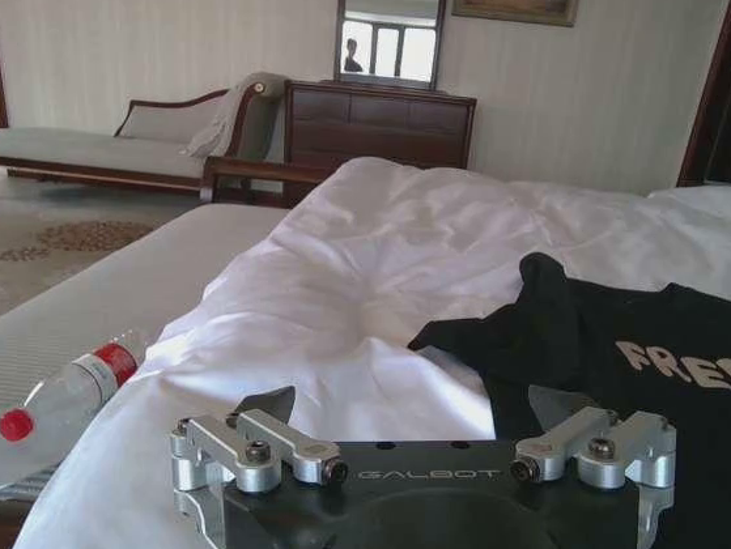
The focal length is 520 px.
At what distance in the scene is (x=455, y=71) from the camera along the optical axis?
349.0 centimetres

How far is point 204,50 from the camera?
3562mm

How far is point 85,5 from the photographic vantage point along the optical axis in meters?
3.525

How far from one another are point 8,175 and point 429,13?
10.360 feet

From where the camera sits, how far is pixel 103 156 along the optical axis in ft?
10.084

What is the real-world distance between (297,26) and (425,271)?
324.1cm

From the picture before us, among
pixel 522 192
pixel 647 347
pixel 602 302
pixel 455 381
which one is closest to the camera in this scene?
pixel 455 381

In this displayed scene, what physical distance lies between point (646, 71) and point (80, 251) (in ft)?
11.826

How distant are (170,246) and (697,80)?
3653 mm

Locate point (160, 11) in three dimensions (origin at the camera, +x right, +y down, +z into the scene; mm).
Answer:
(-1372, -1765, 3502)

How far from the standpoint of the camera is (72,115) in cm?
377.1

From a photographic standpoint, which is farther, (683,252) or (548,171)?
(548,171)

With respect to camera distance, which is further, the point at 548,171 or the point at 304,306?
the point at 548,171

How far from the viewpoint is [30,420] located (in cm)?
56.3

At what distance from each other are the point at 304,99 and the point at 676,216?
7.882 feet

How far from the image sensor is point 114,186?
3231mm

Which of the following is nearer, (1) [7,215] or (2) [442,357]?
(2) [442,357]

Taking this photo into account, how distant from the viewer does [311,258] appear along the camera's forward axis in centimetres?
66.9

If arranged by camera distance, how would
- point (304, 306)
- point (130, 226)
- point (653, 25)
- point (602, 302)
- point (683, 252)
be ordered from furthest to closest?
1. point (653, 25)
2. point (130, 226)
3. point (683, 252)
4. point (602, 302)
5. point (304, 306)

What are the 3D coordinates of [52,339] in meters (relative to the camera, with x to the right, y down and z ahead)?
(-0.485, 0.101, 0.815)

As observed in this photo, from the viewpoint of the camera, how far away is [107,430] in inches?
12.73

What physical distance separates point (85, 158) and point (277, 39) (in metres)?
1.450

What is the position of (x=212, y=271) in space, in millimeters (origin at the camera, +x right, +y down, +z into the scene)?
(-335, -7, 1145)
